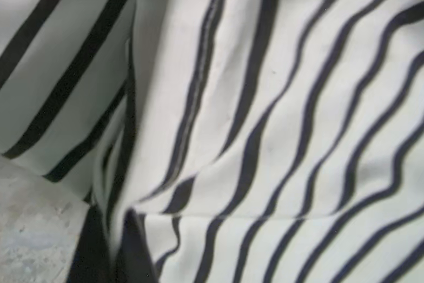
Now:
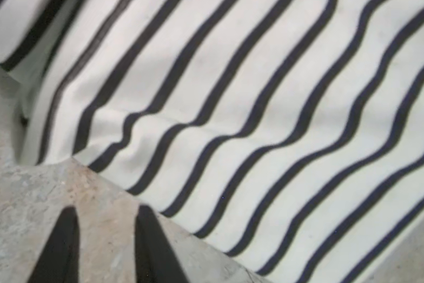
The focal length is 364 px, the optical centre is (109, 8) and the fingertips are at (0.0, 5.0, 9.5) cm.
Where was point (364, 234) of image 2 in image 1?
out of view
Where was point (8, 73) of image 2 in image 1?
[12, 160]
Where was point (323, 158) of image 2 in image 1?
[363, 215]
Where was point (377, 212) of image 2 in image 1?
[420, 269]
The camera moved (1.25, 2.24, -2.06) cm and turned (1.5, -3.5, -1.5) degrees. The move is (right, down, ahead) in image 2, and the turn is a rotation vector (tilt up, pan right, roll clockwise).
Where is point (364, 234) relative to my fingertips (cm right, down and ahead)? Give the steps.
In image 1: out of view, so can't triangulate
Depth ≈ 18.6 cm
Right of the camera ≈ 13.1 cm
Down from the camera ≈ 10.8 cm
From the fingertips = (right, down, depth) − fingertips = (13.1, 10.8, 18.6) − (0.0, 5.0, 9.5) = (13.1, 5.8, 9.1) cm
Would closing now pinch that exact spot? no
